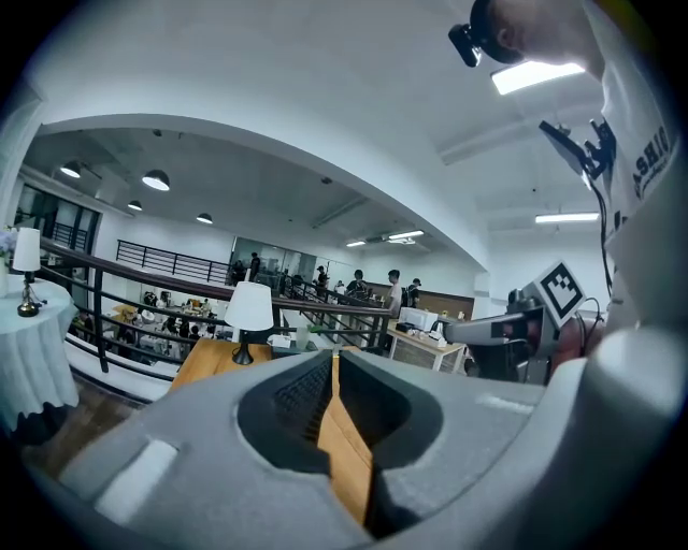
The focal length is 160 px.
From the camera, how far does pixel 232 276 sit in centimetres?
505.9

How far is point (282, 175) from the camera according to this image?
11.693 ft

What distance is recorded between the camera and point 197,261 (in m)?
4.411

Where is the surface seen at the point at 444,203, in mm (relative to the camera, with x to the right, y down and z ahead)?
(1609, -1076, 2166)

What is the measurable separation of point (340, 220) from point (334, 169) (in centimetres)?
440.1

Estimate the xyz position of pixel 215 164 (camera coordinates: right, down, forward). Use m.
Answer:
(-3.109, -2.682, 2.988)

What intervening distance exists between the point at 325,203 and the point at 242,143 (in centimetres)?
387.8

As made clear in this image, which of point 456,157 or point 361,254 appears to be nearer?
point 456,157

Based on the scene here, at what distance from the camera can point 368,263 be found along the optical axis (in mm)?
6467

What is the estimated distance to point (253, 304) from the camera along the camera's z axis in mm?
620

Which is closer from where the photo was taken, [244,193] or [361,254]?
[244,193]

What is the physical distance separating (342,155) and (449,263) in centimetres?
475.3

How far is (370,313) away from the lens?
1.558 meters

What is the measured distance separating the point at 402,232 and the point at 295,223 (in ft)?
11.948

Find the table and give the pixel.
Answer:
(334, 360)

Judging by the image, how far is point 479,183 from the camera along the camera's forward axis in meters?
2.367

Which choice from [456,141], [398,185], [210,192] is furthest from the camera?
[210,192]

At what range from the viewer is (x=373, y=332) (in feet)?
5.220
